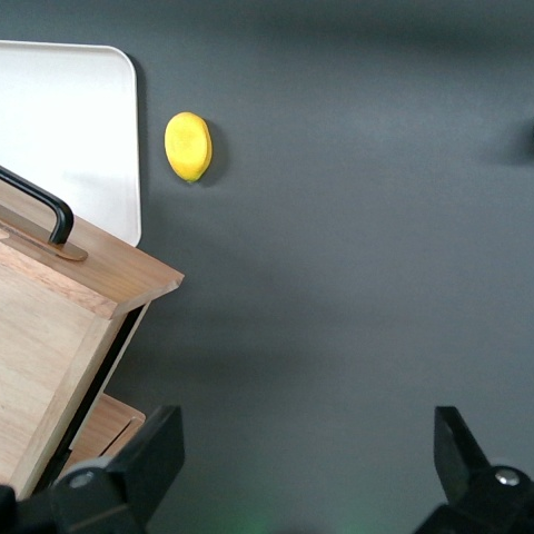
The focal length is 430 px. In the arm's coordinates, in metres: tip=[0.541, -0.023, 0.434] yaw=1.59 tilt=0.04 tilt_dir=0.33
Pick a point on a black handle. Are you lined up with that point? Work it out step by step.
Black handle: pixel (65, 217)
Going straight down, the gripper lands at: (321, 252)
Offset right in the picture ≈ -0.183 m
Offset up in the picture ≈ 0.067 m
Picture right, in the arm's axes = (cos(yaw), sin(yaw)) = (cos(1.59), sin(1.59)) = (-0.019, 1.000)
Picture up, in the arm's axes = (-sin(yaw), cos(yaw)) = (-1.000, -0.019)
Move = offset right × picture right + offset up × picture up = -0.183 × (-0.019, 1.000) + 0.067 × (-1.000, -0.019) = (-0.064, -0.184) m
Goal = tip + move = (0.541, -0.023) + (-0.064, -0.184) = (0.477, -0.207) m
Length of the move = √((-0.064)² + (-0.184)²) = 0.195 m
Lined up (within 0.02 m)? 0.195 ≥ 0.02, so no
